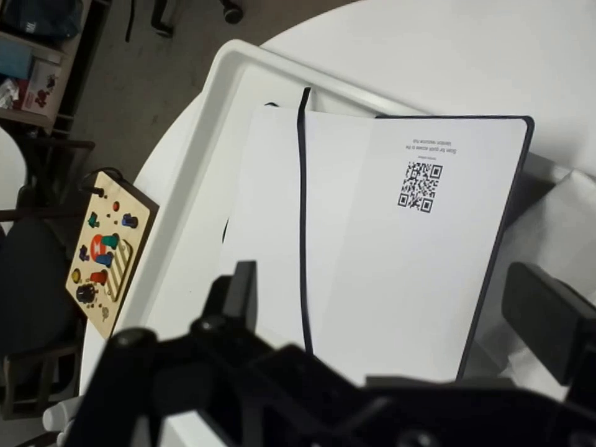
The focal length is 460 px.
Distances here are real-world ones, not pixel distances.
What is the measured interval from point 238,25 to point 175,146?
1229 millimetres

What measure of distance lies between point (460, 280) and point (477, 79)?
0.165 meters

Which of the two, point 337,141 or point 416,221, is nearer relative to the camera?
point 416,221

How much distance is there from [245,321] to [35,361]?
4.530 ft

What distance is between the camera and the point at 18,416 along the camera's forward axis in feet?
4.176

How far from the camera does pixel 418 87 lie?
0.385 m

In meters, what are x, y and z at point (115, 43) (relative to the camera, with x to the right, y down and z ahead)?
(-0.870, -0.859, 2.166)

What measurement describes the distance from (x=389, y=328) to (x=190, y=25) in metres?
1.784

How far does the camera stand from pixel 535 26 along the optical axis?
1.077 feet

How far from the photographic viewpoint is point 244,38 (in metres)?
1.631

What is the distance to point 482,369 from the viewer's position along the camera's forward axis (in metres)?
0.321

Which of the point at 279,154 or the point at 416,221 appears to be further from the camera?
the point at 279,154

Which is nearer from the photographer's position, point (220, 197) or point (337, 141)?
point (337, 141)

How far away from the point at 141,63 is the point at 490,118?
203.2 cm

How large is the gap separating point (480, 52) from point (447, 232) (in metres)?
0.154

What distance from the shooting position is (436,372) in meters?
0.302

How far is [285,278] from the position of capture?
0.437m

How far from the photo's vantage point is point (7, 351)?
1.520 m

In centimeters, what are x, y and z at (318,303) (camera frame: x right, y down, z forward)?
(1.9, 7.1, 40.8)

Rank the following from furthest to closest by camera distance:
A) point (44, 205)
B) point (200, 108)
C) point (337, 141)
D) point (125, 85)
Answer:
point (125, 85) > point (44, 205) > point (200, 108) > point (337, 141)

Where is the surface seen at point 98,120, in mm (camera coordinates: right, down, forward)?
(-984, -507, 2234)

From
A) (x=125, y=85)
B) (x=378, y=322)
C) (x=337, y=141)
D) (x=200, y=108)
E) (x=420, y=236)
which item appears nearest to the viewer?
(x=420, y=236)

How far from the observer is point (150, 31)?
1.992 metres
